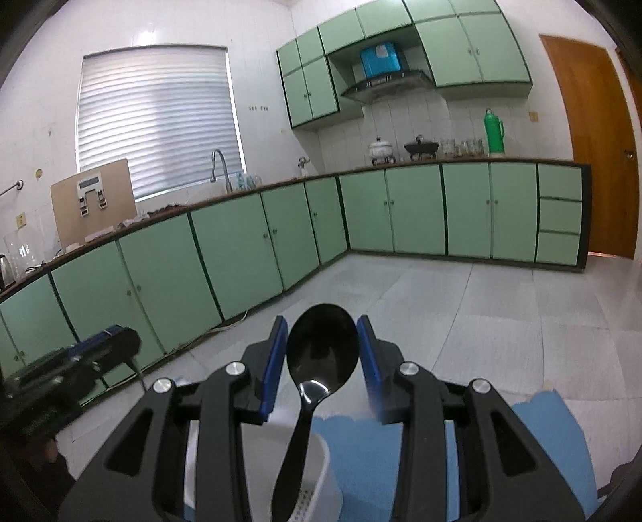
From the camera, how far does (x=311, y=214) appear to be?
1.92 metres

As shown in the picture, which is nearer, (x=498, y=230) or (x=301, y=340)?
(x=301, y=340)

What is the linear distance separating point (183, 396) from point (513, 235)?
1.89 metres

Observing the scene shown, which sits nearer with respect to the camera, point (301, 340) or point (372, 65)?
point (301, 340)

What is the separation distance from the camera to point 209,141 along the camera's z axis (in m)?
1.73

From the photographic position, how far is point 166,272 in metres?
1.13

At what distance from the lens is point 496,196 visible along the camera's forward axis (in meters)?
1.32

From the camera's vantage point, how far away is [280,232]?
1686mm

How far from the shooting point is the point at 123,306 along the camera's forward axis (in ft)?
3.09

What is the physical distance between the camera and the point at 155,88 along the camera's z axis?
1.24m

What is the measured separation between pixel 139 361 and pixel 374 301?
4.711 feet

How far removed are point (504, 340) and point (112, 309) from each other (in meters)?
1.89

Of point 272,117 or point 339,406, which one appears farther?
point 272,117

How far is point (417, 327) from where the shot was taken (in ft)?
3.72

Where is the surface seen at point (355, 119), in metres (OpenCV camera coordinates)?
(0.360, -1.536, 2.292)

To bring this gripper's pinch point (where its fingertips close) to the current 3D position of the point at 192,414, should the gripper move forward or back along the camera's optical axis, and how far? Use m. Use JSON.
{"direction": "back", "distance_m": 0.067}

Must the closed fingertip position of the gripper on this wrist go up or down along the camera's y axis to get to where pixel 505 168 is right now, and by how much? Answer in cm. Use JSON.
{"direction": "up", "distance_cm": 66.6}

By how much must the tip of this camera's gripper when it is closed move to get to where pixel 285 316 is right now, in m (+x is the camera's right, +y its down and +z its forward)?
(-0.229, 0.292, 1.359)

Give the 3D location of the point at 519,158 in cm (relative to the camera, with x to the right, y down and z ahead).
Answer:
(129.0, -68.0, 110.6)

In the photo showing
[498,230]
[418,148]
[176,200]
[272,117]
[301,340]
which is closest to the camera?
[301,340]

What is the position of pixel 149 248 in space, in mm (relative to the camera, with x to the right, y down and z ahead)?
(-888, -75, 1046)

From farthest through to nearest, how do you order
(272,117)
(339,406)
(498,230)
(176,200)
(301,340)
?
(272,117) → (176,200) → (498,230) → (339,406) → (301,340)

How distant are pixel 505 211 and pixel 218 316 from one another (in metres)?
2.01

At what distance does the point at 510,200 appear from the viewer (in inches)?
49.87

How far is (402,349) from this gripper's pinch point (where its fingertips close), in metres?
1.02

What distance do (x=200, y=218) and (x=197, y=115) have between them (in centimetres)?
110.5

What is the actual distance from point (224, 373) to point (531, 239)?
74.79 inches
